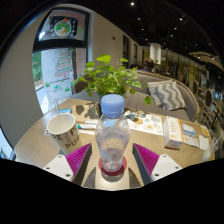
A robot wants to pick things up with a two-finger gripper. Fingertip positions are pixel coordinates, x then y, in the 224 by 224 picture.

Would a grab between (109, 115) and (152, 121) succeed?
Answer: No

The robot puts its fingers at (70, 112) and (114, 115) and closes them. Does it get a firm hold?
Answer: No

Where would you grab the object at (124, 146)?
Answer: [[93, 120], [133, 122]]

